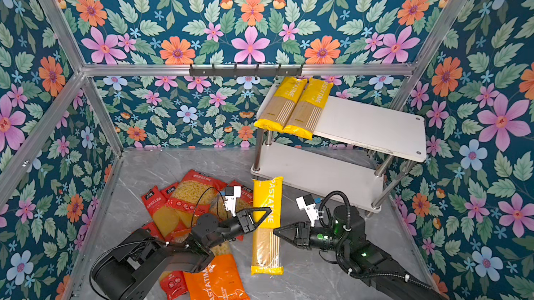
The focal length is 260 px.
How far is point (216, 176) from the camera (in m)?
1.132
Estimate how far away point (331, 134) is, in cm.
79.5
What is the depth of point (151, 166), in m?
1.195
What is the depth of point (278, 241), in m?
0.729
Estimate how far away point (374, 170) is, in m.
1.059
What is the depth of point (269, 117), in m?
0.803
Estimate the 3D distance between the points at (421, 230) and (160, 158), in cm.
108.4
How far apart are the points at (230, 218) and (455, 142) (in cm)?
72.6
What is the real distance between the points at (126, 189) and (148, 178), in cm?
9.8
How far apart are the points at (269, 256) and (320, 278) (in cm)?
26.2
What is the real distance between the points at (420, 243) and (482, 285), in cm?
24.8
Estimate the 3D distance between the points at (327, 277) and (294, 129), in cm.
49.8
